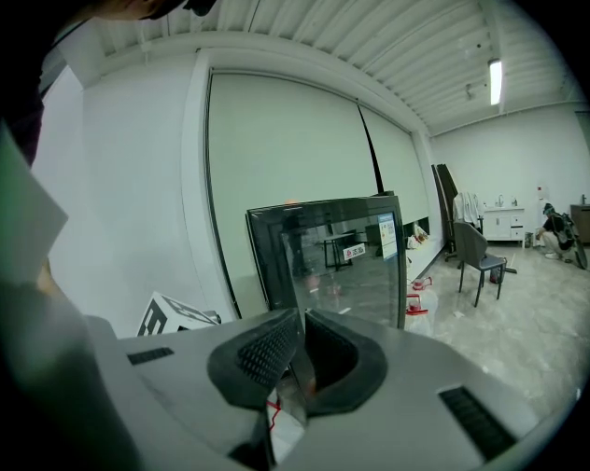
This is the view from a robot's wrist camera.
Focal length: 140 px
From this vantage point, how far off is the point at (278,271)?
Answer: Close to 21.5 cm.
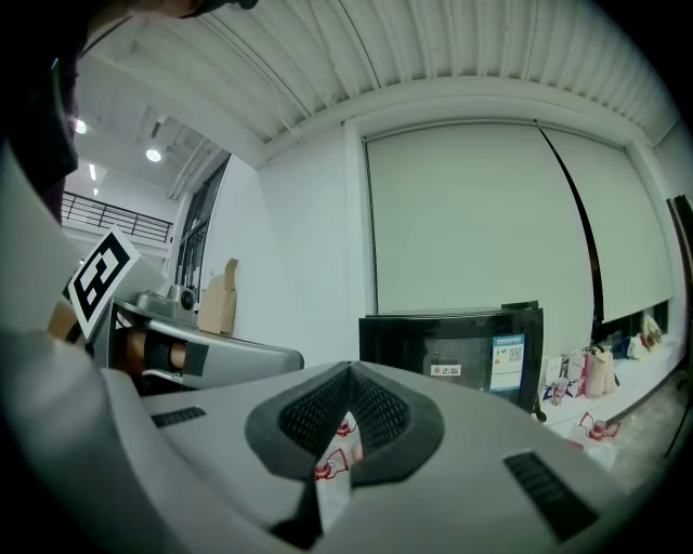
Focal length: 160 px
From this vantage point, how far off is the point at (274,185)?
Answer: Close to 144.6 cm.
